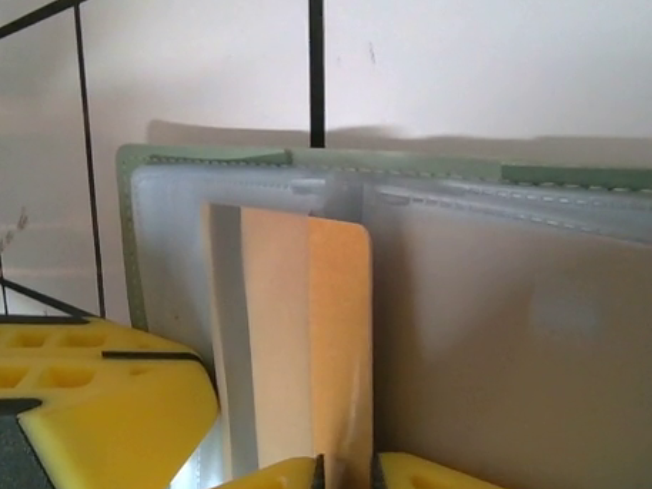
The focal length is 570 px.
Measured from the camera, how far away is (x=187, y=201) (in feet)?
0.422

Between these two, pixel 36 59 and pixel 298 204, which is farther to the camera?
pixel 36 59

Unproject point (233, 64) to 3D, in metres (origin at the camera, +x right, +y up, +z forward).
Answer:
(-0.020, 0.038, 0.123)

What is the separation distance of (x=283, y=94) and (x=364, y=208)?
34 millimetres

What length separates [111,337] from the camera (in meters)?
0.138

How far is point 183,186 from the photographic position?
131 millimetres

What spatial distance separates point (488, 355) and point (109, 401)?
7.3 centimetres

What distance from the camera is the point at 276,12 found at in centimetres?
11.2

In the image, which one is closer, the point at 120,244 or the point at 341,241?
the point at 341,241

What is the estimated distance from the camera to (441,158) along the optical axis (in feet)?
0.293

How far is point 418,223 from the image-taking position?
0.283ft

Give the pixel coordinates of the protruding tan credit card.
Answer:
(301, 342)

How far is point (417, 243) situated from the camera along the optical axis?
0.086 m

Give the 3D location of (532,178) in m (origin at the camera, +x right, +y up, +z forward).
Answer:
(0.029, 0.009, 0.079)

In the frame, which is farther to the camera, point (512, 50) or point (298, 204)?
point (298, 204)

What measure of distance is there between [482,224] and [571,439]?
0.032 m

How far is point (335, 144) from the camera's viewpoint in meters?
0.105

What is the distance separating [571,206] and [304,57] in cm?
5.9
